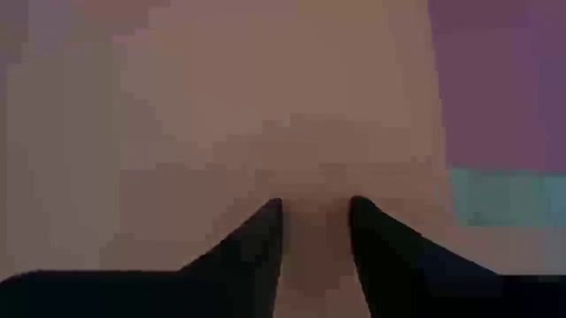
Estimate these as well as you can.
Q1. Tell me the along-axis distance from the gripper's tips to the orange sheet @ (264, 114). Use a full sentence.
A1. Ignoring sideways offset, the orange sheet @ (264, 114) is ahead of the fingertips along the approach axis by 2.0 centimetres.

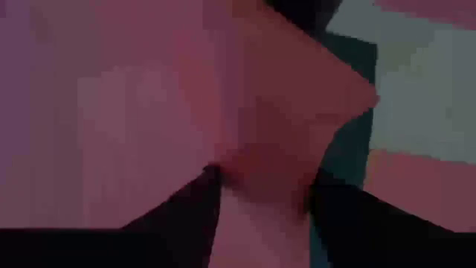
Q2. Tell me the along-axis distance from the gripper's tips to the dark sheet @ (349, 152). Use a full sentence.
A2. Ignoring sideways offset, the dark sheet @ (349, 152) is ahead of the fingertips along the approach axis by 1.2 centimetres.

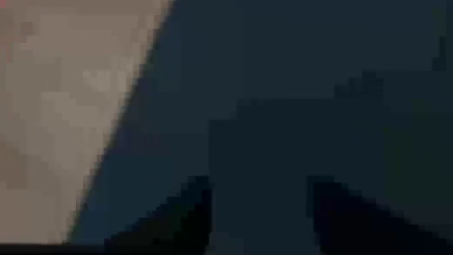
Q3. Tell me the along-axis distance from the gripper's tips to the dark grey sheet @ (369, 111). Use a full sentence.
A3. Ignoring sideways offset, the dark grey sheet @ (369, 111) is ahead of the fingertips along the approach axis by 4.4 centimetres.

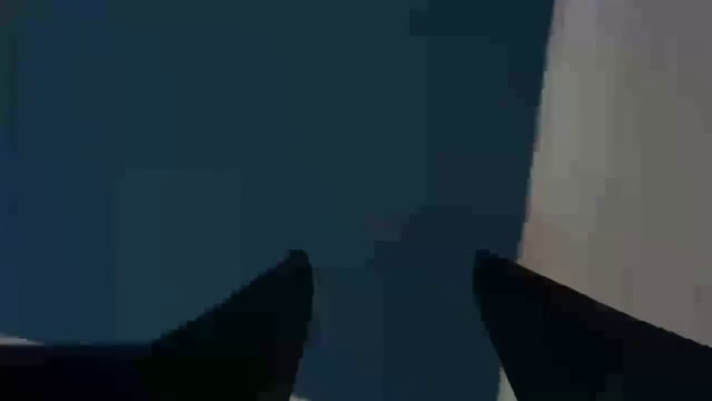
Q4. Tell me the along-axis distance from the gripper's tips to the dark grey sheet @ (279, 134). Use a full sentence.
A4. Ignoring sideways offset, the dark grey sheet @ (279, 134) is ahead of the fingertips along the approach axis by 7.7 centimetres.

